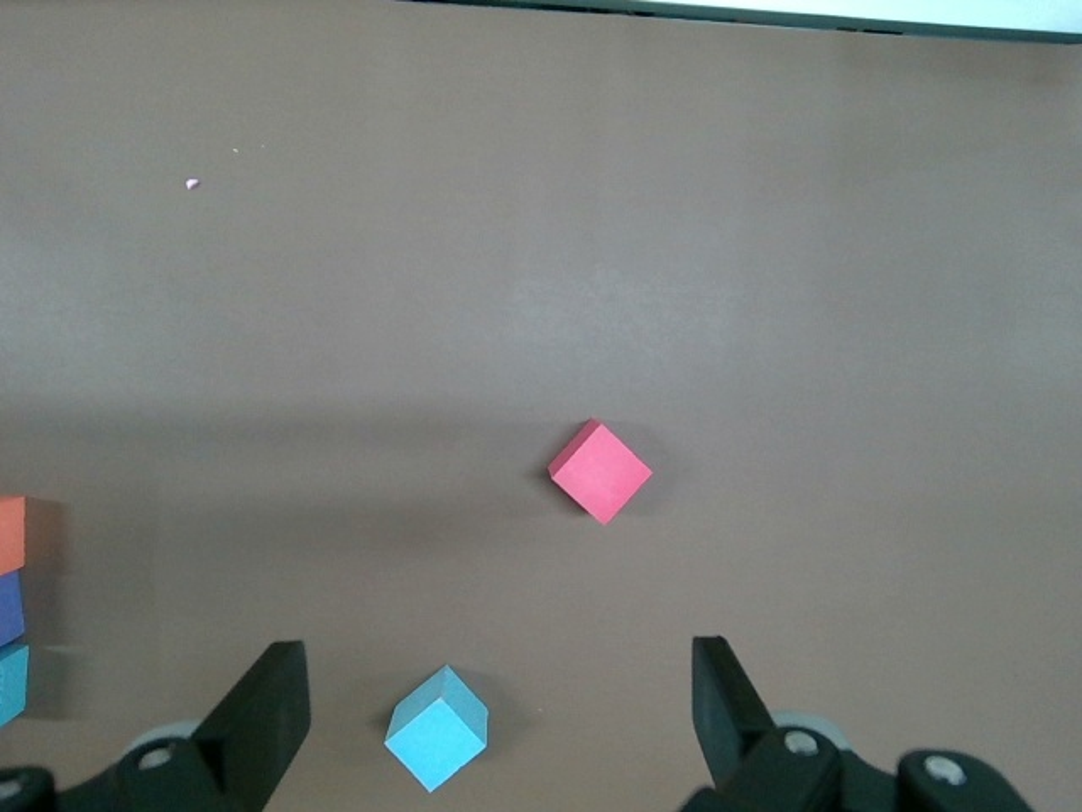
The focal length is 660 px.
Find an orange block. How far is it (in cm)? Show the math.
Pixel: (12, 506)
Opposite edges: (13, 498), (13, 570)
Size in pixels = 570 - 498 = 72 px
Physical size ~ 6.2 cm
Depth = focal length * physical size / size in pixels = 660 * 6.2 / 72 = 56.8 cm
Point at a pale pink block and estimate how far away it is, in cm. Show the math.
Pixel: (599, 472)
Opposite edges: (568, 443), (629, 499)
Size in pixels = sqrt((629 - 568)**2 + (499 - 443)**2) = 83 px
Physical size ~ 6.7 cm
Depth = focal length * physical size / size in pixels = 660 * 6.7 / 83 = 53.3 cm
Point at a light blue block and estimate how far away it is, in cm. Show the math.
Pixel: (437, 735)
Opposite edges: (401, 760), (476, 696)
Size in pixels = sqrt((476 - 401)**2 + (760 - 696)**2) = 99 px
Physical size ~ 7.9 cm
Depth = focal length * physical size / size in pixels = 660 * 7.9 / 99 = 52.7 cm
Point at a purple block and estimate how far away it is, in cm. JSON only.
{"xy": [9, 616], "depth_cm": 54.8}
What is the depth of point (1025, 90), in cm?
58.5
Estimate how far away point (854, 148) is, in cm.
58.0
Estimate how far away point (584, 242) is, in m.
0.57
